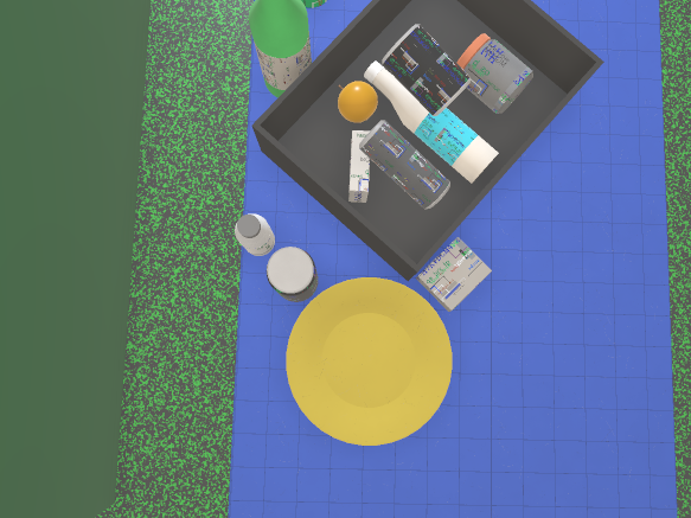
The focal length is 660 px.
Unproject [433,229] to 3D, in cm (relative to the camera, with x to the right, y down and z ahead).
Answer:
(13.4, -4.5, 99.8)

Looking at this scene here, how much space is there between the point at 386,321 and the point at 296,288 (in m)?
0.192

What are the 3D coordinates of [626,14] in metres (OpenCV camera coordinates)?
(0.454, -0.394, 1.053)

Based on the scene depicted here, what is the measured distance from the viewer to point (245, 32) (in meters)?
1.679

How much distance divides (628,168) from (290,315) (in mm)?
572

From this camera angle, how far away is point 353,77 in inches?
40.51

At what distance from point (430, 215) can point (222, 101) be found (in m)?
0.852

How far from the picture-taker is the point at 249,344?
974 millimetres

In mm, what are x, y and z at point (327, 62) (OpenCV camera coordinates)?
(-25, -279, 934)

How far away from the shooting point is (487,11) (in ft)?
3.315

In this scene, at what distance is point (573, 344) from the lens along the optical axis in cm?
98.1

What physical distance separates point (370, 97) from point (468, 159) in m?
0.171

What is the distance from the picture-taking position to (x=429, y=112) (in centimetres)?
93.2

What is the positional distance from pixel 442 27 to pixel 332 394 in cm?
59.7

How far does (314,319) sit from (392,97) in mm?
351

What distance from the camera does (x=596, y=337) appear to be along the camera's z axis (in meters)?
0.983

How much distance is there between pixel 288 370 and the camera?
0.947 meters

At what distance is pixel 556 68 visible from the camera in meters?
0.997
